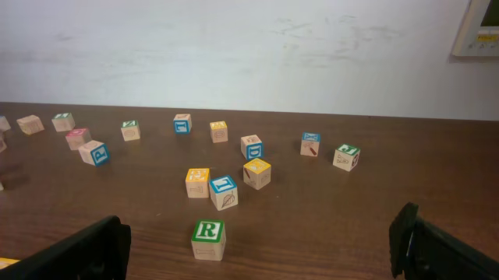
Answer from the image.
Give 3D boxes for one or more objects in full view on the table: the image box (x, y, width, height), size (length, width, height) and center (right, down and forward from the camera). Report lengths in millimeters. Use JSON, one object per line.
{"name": "wooden letter block", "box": [191, 219, 35, 42], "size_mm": [34, 27, 32], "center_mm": [-42, 112, 276]}
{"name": "wooden letter block", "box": [210, 175, 28, 36], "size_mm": [33, 28, 32], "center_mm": [-36, 74, 344]}

